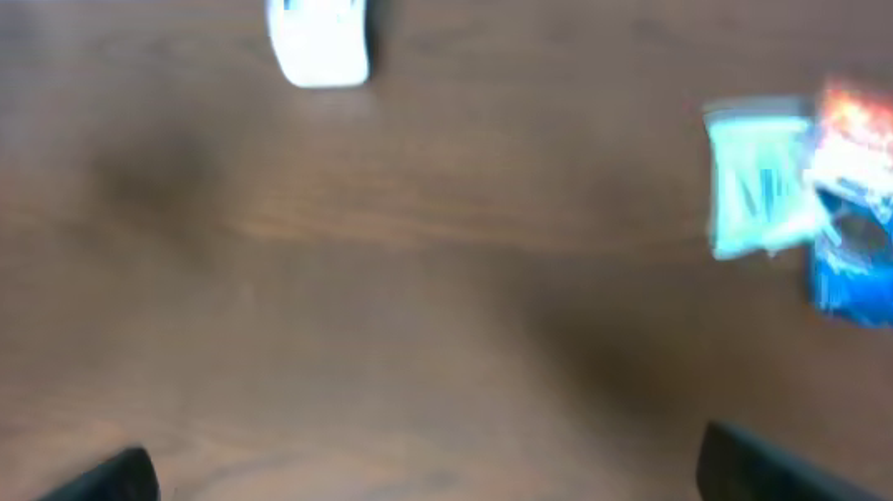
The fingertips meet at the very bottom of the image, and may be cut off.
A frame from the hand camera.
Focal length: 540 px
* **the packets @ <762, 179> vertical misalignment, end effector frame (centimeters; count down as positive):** 2.9
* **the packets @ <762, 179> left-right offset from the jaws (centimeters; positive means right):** 26.7
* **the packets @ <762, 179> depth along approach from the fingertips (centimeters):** 33.6
